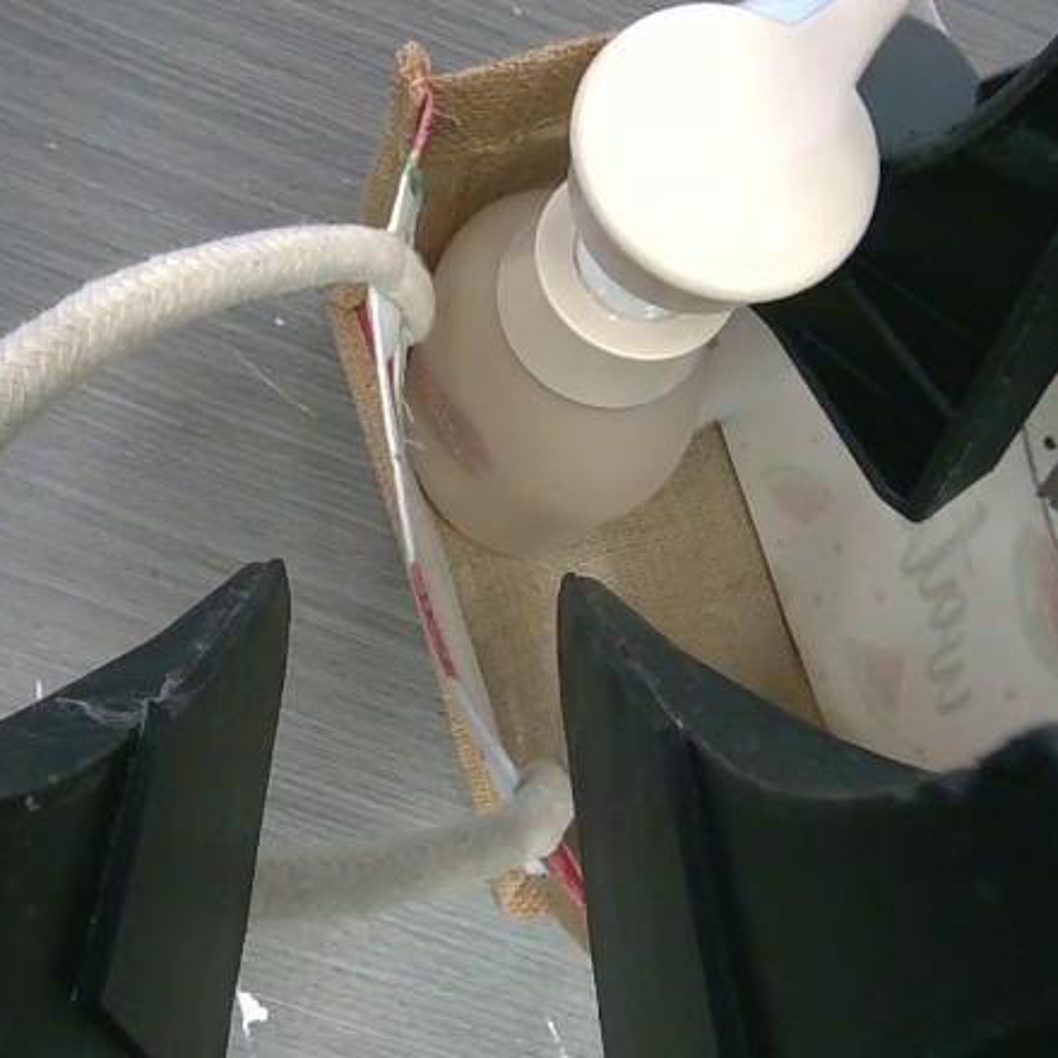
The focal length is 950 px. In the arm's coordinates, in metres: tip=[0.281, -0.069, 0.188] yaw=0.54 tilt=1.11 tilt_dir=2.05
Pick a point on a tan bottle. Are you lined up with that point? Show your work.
Tan bottle: at (717, 191)
Going straight down, the gripper lands at: (350, 647)
Error right in the picture ≈ 0.039 m
Error up in the picture ≈ 0.057 m
Picture right, in the arm's axes = (cos(yaw), sin(yaw)) = (cos(0.54), sin(0.54)) = (0.858, 0.514)
Picture up, in the arm's axes = (-sin(yaw), cos(yaw)) = (-0.514, 0.858)
Move = error right × picture right + error up × picture up = 0.039 × (0.858, 0.514) + 0.057 × (-0.514, 0.858) = (0.004, 0.069) m
Goal = tip + move = (0.281, -0.069) + (0.004, 0.069) = (0.285, 0.000) m
Distance to move = √(0.004² + 0.069²) = 0.069 m
Lined up (within 0.02 m)? 0.069 ≥ 0.02, so no
